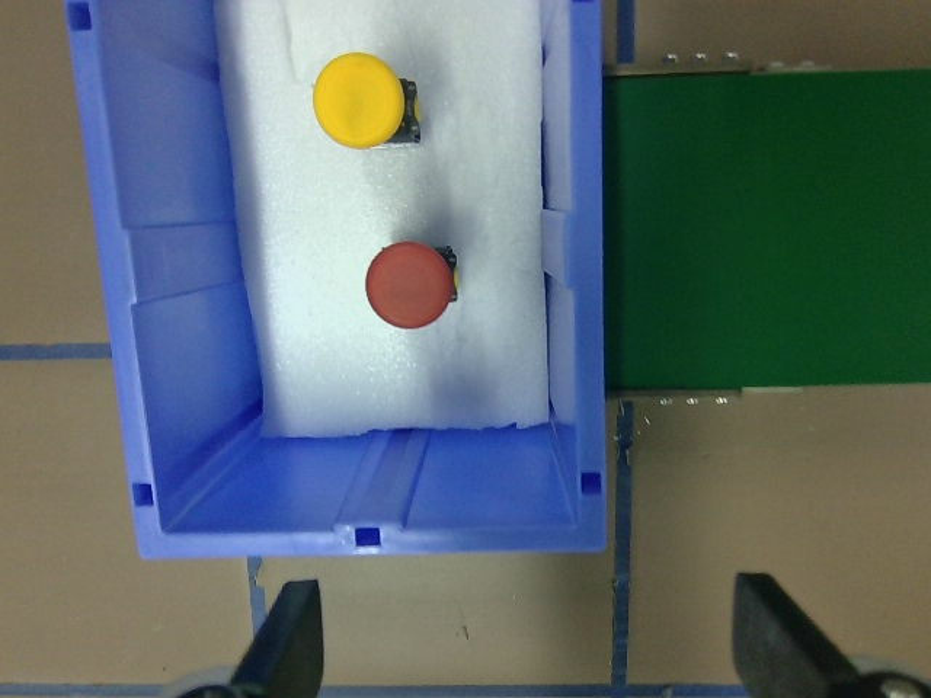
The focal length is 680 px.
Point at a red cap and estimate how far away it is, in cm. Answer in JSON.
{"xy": [409, 279], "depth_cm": 30.3}
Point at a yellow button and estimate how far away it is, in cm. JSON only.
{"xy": [357, 90], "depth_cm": 28.5}
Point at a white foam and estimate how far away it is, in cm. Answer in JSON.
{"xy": [322, 204], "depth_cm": 37.2}
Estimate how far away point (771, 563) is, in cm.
44.6
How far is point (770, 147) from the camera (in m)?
0.332
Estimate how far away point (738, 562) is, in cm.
44.6
